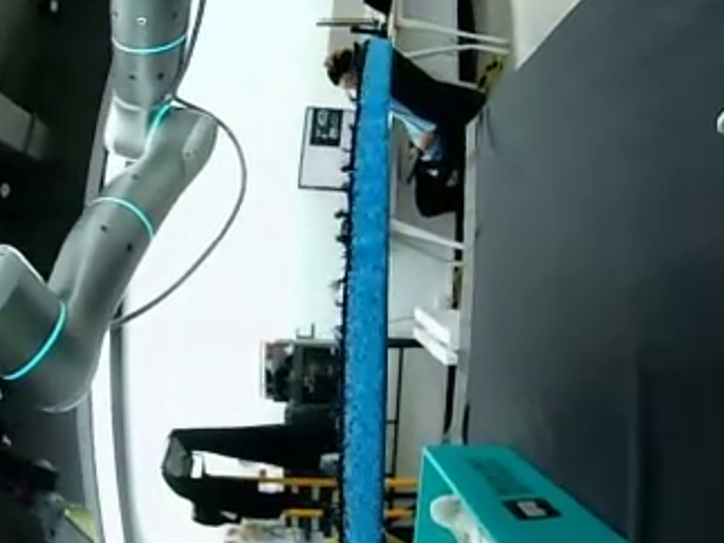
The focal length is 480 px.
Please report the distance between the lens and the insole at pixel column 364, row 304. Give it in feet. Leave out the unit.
0.2
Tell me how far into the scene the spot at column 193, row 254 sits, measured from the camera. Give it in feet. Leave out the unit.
10.5
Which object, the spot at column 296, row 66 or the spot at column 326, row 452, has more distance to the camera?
spot at column 296, row 66
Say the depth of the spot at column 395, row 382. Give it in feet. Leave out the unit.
10.5
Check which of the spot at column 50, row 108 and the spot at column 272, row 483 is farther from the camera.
spot at column 50, row 108
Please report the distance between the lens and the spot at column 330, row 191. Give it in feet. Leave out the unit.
10.8
